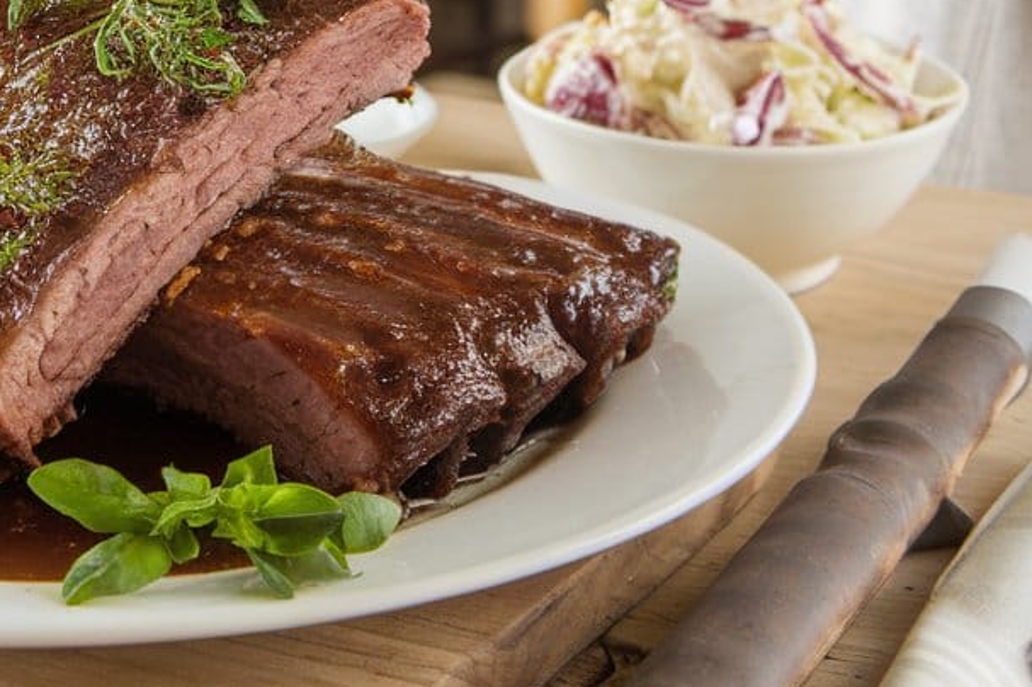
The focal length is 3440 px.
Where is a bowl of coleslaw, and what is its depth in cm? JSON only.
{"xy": [737, 113], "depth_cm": 86.2}
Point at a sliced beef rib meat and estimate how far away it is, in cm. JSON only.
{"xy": [2, 279], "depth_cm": 70.7}
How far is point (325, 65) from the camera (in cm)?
75.2
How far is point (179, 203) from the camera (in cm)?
73.2
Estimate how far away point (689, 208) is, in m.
0.85
